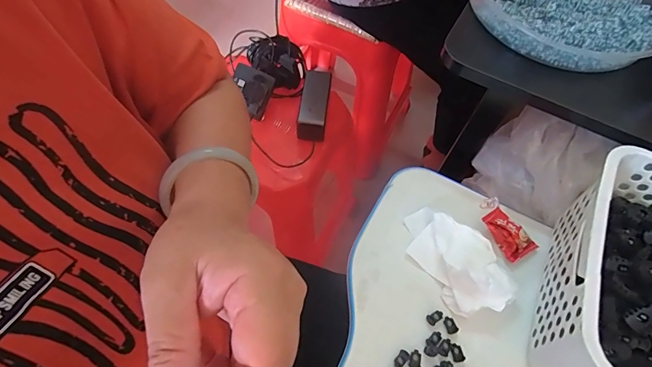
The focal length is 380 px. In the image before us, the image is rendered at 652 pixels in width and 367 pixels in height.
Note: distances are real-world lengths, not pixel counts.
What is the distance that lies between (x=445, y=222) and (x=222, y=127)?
0.795 ft

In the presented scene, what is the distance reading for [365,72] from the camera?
3.045ft

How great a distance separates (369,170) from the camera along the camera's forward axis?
3.747 feet

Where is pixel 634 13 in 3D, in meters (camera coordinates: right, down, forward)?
(0.350, -0.192, 0.425)

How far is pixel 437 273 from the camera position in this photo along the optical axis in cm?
37.7

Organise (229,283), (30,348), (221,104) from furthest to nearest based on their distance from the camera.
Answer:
(221,104), (30,348), (229,283)

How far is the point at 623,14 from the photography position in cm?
42.0

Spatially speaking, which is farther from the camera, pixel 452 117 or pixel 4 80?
pixel 452 117

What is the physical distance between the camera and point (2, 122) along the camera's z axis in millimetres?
188

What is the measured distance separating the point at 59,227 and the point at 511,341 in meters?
0.37

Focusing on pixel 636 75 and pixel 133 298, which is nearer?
pixel 133 298

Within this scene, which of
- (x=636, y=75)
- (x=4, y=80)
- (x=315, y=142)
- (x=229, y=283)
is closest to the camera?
(x=229, y=283)

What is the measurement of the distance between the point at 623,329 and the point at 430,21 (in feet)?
2.09

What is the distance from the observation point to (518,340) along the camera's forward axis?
13.89 inches

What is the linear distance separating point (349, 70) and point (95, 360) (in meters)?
1.28

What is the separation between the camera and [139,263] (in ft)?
0.82

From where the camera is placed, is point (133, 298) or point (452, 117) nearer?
point (133, 298)

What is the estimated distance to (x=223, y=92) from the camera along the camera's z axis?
349 mm

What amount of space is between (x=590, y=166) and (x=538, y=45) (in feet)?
0.46

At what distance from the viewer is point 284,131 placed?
0.71m

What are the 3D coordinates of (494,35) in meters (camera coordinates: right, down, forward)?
(0.189, -0.166, 0.422)

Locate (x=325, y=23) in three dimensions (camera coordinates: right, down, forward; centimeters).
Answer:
(-0.2, -37.9, 88.7)

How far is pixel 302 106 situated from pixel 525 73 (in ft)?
1.21
